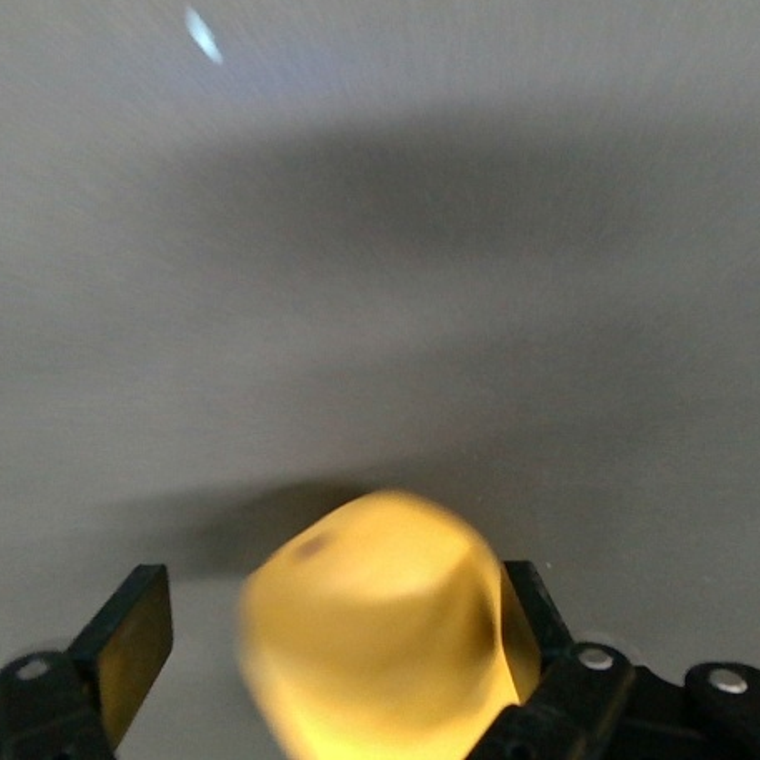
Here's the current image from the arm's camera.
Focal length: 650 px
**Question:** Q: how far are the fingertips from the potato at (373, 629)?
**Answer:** 2.3 cm

